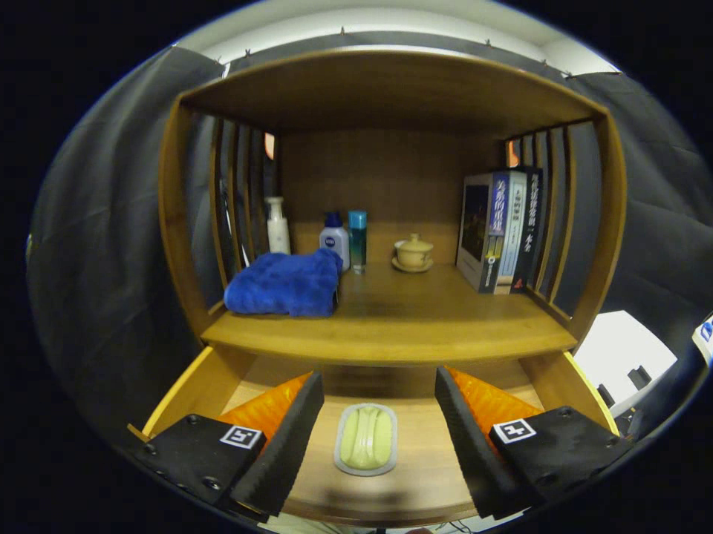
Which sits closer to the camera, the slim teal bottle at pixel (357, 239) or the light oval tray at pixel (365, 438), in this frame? The light oval tray
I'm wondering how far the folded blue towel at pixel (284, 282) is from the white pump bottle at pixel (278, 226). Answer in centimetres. Approximately 19.5cm
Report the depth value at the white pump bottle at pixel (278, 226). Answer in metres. Approximately 0.469m
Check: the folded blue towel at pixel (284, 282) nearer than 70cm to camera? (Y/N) Y
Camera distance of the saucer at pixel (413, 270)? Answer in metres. Approximately 0.479m
